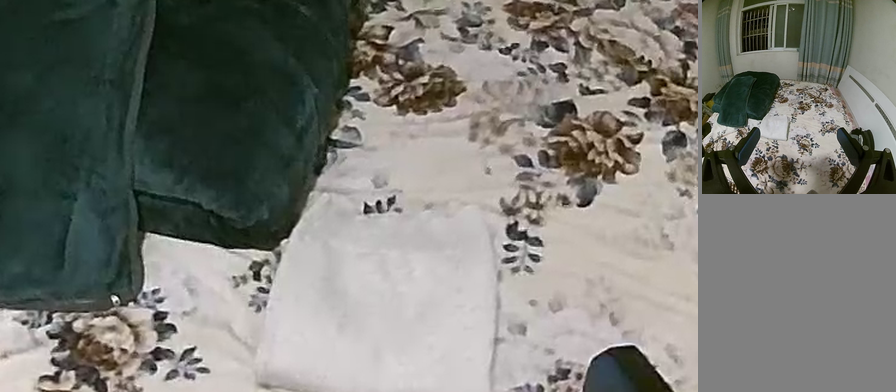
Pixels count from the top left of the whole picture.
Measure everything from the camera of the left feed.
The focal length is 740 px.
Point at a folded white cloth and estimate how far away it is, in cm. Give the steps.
Position in the image: (382, 306)
Opposite edges: (270, 288), (499, 316)
Apparent size = sqrt((499 - 270)^2 + (316 - 288)^2) = 231 px
Actual size: about 24.0 cm
Depth = focal length * actual size / apparent size = 740 * 24.0 / 231 = 76.9 cm
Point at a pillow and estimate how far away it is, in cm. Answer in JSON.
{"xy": [80, 65], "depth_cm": 88.6}
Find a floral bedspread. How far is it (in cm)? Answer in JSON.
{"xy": [631, 161], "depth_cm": 93.7}
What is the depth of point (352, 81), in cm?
107.4
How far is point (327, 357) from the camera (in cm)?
71.4
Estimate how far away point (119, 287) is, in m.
0.807
